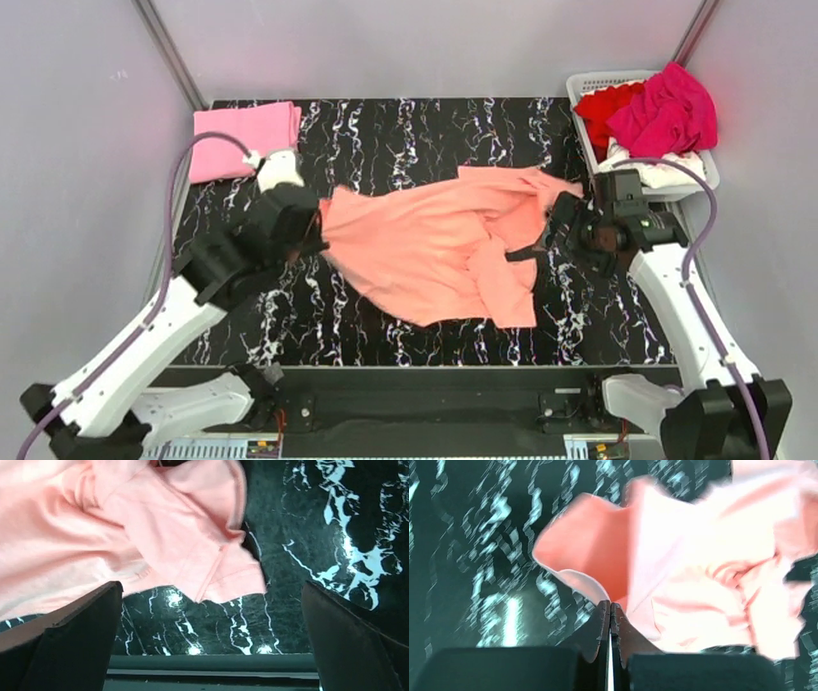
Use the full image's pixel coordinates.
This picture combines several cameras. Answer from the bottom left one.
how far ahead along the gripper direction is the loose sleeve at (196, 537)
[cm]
The loose sleeve at (196, 537): 9.9 cm.
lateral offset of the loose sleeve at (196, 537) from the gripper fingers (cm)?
1.3 cm left to line up with the loose sleeve at (196, 537).
